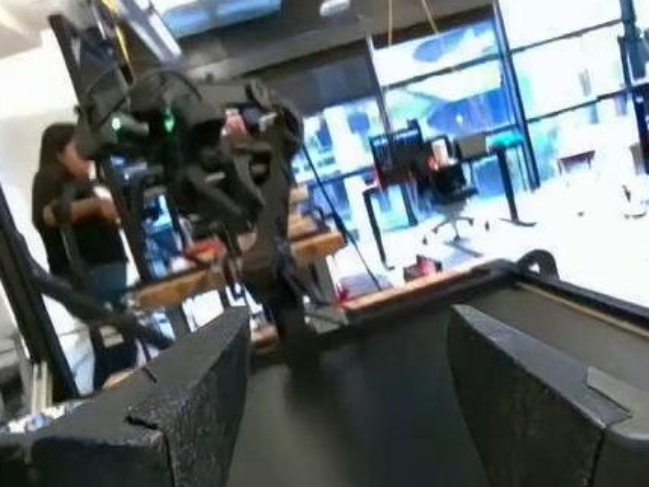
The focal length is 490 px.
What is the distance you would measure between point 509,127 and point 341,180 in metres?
1.553

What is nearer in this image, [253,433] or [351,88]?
[253,433]

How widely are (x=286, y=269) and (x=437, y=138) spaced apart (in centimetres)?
374.9

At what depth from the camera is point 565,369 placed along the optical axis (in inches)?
2.97

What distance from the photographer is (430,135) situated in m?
4.398

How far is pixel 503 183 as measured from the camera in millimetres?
4389

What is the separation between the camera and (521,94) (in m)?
4.339

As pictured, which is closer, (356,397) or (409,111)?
(356,397)

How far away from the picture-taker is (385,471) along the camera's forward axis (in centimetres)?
40.0

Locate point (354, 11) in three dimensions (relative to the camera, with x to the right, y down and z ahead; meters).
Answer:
(0.265, -2.041, 4.353)

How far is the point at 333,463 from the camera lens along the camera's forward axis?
0.430m

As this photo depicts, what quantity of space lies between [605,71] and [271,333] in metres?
4.629

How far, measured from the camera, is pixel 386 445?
0.433 m

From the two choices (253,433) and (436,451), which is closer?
(436,451)

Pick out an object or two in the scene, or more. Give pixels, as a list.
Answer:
- person [80,206]

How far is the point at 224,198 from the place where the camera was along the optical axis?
1.816ft

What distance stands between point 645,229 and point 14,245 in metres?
3.625

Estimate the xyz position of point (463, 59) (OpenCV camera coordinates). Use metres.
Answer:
(1.225, -1.619, 4.374)
